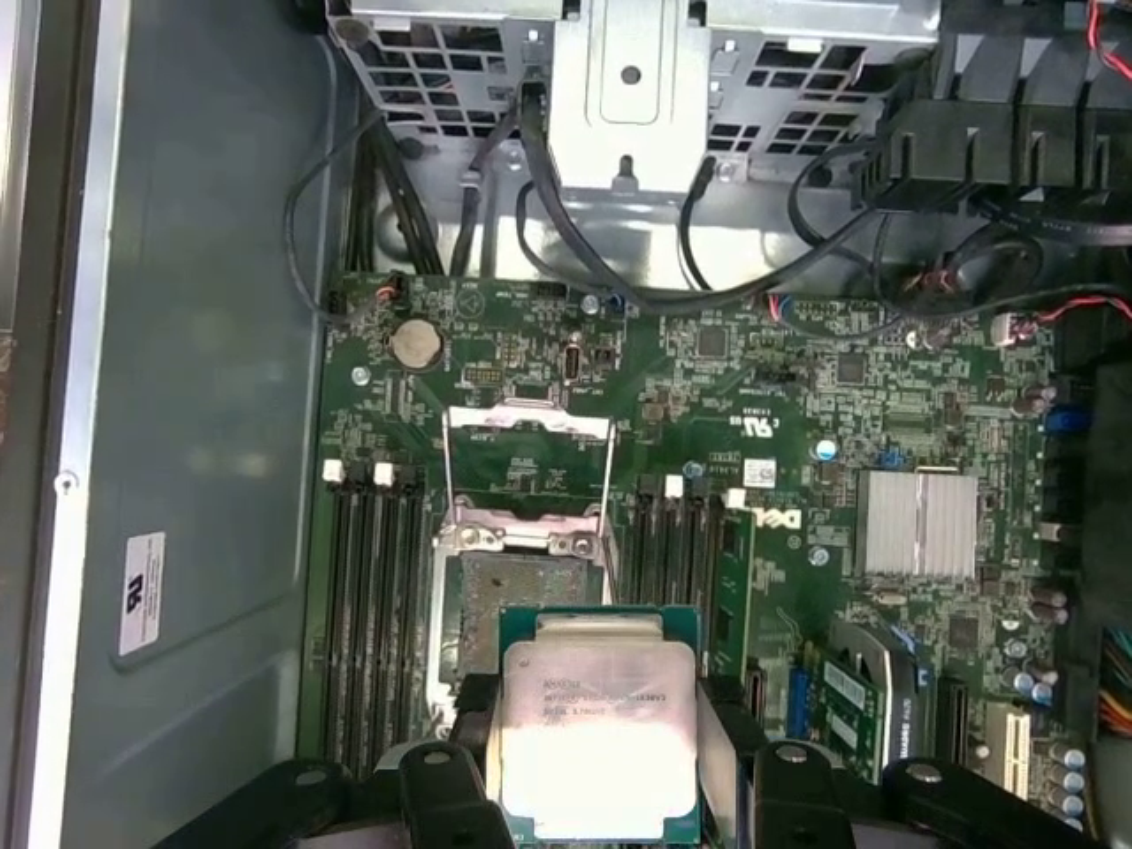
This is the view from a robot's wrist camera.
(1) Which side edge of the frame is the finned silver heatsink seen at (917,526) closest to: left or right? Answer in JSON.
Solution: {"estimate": "right"}
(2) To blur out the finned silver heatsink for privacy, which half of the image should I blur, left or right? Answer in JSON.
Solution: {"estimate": "right"}
